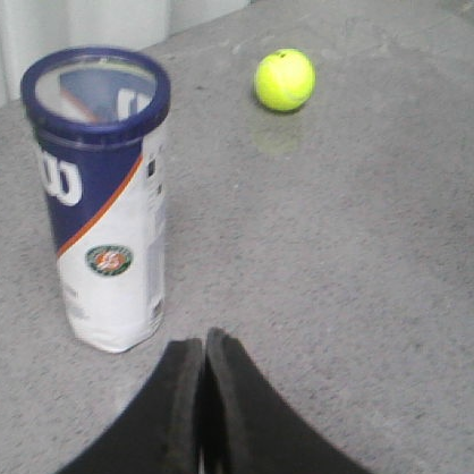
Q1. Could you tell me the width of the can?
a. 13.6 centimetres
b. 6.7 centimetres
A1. b.

